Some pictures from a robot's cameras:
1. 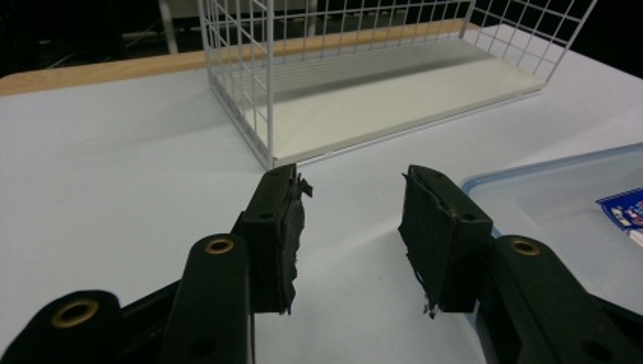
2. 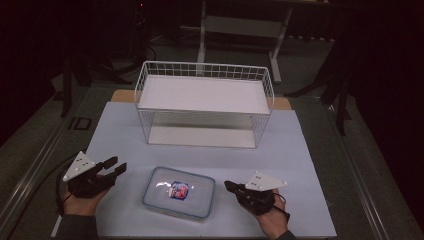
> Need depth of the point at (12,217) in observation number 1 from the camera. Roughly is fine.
9 inches
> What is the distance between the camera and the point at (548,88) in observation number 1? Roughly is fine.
17 inches
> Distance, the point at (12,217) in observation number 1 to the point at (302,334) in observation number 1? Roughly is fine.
8 inches
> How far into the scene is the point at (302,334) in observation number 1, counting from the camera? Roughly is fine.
7 inches
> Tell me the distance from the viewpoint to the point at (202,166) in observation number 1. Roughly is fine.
11 inches
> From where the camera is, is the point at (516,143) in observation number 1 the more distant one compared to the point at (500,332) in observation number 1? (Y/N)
Y
